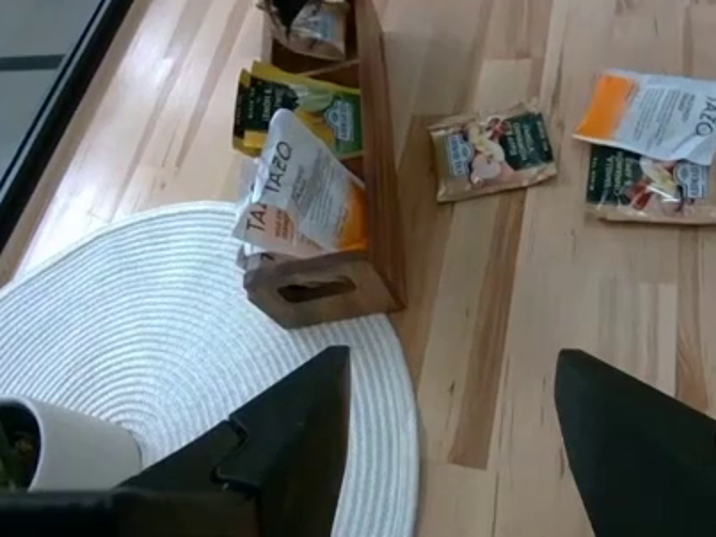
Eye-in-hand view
From where the picture was taken, the surface at (402, 404) is about 318mm away.
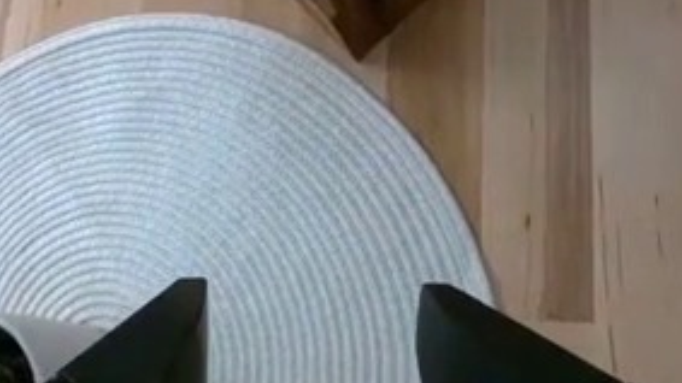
From where the picture was taken, the surface at (49, 307) is about 382mm away.
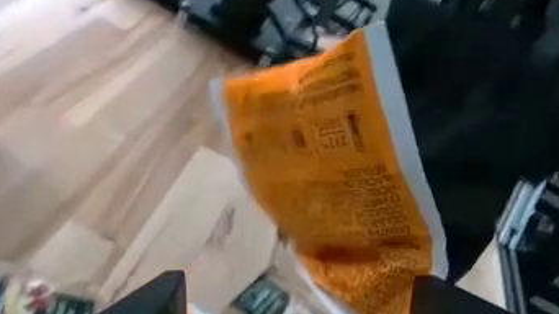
From where the picture was taken, the surface at (303, 36) is about 671mm away.
